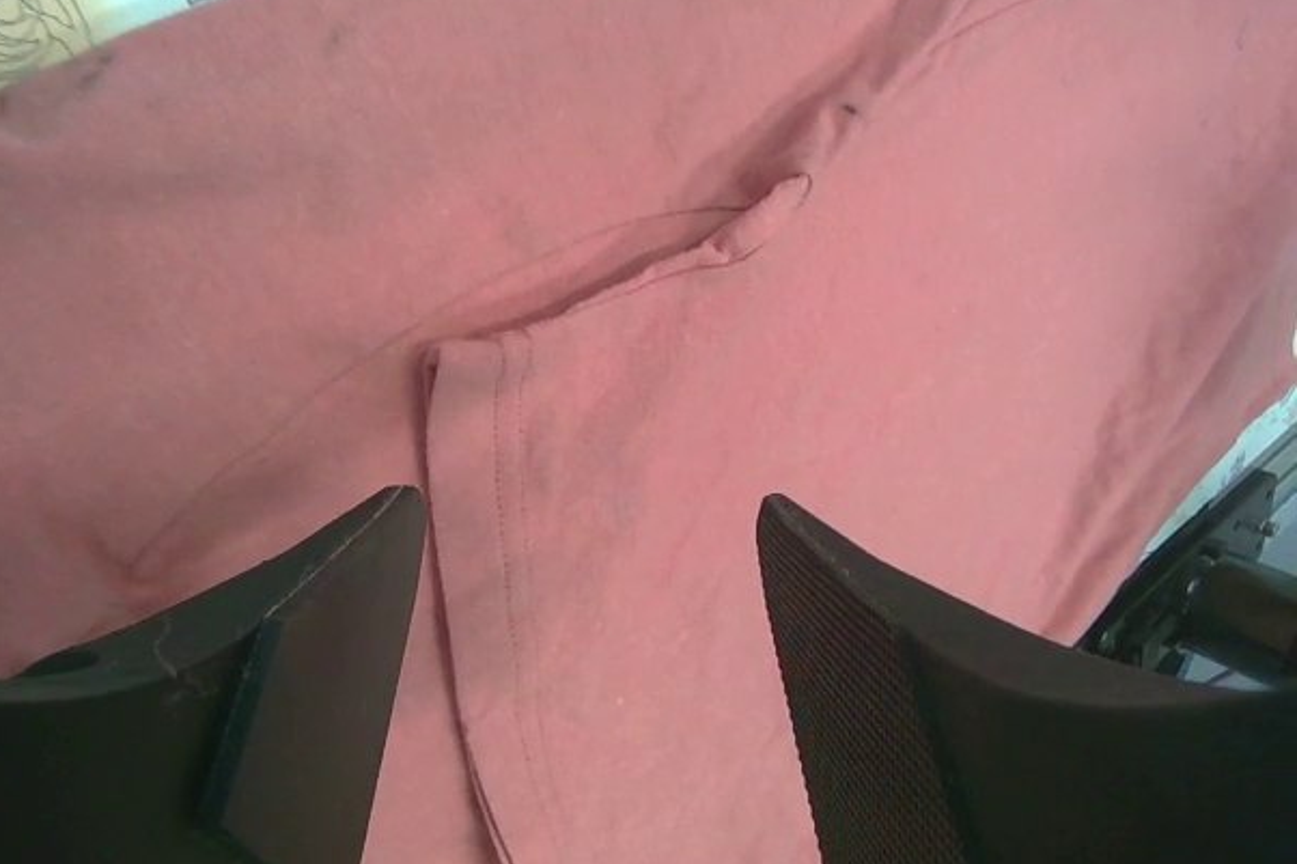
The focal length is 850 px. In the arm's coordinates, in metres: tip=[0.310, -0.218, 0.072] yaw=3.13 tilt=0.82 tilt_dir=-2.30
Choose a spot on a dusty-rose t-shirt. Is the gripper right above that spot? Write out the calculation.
Dusty-rose t-shirt: at (604, 214)
Spot straight below the gripper: (460, 435)
Error right in the picture ~ 0.037 m
Error up in the picture ~ 0.046 m
Picture right, in the arm's axes = (cos(yaw), sin(yaw)) = (cos(3.13), sin(3.13)) = (-1.000, 0.012)
Picture up, in the arm's axes = (-sin(yaw), cos(yaw)) = (-0.012, -1.000)
Move = error right * picture right + error up * picture up = 0.037 * (-1.000, 0.012) + 0.046 * (-0.012, -1.000) = (-0.038, -0.046) m
New position = tip + move = (0.310, -0.218) + (-0.038, -0.046) = (0.272, -0.264) m
Distance to move = sqrt((-0.038)**2 + (-0.046)**2) = 0.060 m
Lined up (within 0.02 m)? 0.060 >= 0.02, so no
